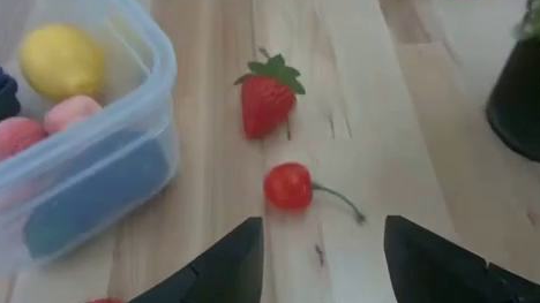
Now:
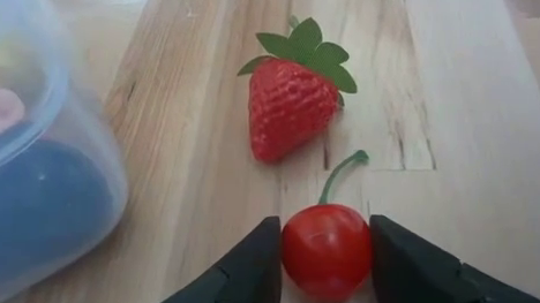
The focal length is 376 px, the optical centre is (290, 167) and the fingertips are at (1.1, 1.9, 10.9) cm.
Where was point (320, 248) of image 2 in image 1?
[289, 186]
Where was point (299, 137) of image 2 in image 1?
[273, 122]
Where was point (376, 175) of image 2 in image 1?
[318, 143]
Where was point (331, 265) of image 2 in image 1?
[296, 194]
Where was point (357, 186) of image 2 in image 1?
[308, 149]
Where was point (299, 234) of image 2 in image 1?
[276, 179]
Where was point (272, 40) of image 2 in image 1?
[254, 65]
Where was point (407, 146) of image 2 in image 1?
[335, 124]
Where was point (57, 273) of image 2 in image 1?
[132, 214]
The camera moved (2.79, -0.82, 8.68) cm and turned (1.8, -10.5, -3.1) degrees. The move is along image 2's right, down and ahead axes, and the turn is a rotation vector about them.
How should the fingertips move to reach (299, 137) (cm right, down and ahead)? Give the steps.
Match in image 1: (273, 122)
Lens distortion: small
With the camera's turn undone = (273, 122) rotated by (-1.8, 10.5, 3.1) degrees = (344, 135)
Disparity in x = 344 - 299 = 45 px
Pixels from centre = 344 - 290 = 54 px
Depth = (focal length · move right - pixels from centre · move ahead) / disparity = (376 · 2.79 - 54 · 8.68) / 45 = (1049.04 - 468.72) / 45 = 580.32 / 45 = 12.9 cm
Right of the camera = (x - centre x) · depth / focal length = (299 - 290) · 12.9 / 376 = 0.3 cm
Down from the camera = (y - centre y) · depth / focal length = (137 - 167) · 12.9 / 376 = -1.0 cm
Offset = (right, down, depth) - fingertips = (0.3, -1.0, 12.9) - (1.1, 1.9, 10.9) = (-0.8, -2.9, 2.0) cm
Would closing now pinch that exact spot? no
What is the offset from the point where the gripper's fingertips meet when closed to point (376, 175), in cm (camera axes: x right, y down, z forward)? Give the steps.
Match in image 1: (318, 143)
Lens distortion: small
With the camera's turn undone = (318, 143) rotated by (-1.8, 10.5, 3.1) degrees = (390, 158)
Disparity in y = 158 - 175 = -17 px
Pixels from centre = 158 - 167 = -9 px
Depth = (focal length · move down - pixels from centre · move ahead) / disparity = (376 · (-0.82) - (-9) · 8.68) / (-17) = (-308.32 - (-78.12)) / (-17) = -230.2 / (-17) = 13.5 cm
Right of the camera = (x - centre x) · depth / focal length = (376 - 290) · 13.5 / 376 = 3.1 cm
Down from the camera = (y - centre y) · depth / focal length = (175 - 167) · 13.5 / 376 = 0.3 cm
Offset = (right, down, depth) - fingertips = (3.1, 0.3, 13.5) - (1.1, 1.9, 10.9) = (2.0, -1.6, 2.6) cm
Would closing now pinch that exact spot? no
